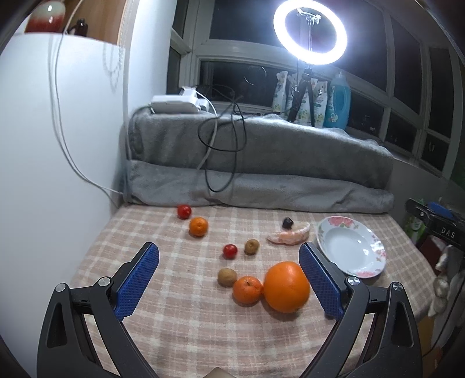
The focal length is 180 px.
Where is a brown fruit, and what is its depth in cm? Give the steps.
Location: (226, 276)
Endpoints: (217, 277), (237, 277)
Span in the image = 237 - 217 = 20 px
True span ≈ 2.8 cm
Distance from the camera = focal length × true span / span in the image = 180 × 2.8 / 20 = 25.2 cm
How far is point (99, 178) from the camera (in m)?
0.307
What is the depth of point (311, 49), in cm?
38.8
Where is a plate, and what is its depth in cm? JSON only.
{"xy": [349, 244], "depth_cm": 31.8}
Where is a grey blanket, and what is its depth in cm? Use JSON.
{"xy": [293, 167], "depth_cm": 43.6}
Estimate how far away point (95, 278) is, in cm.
20.6
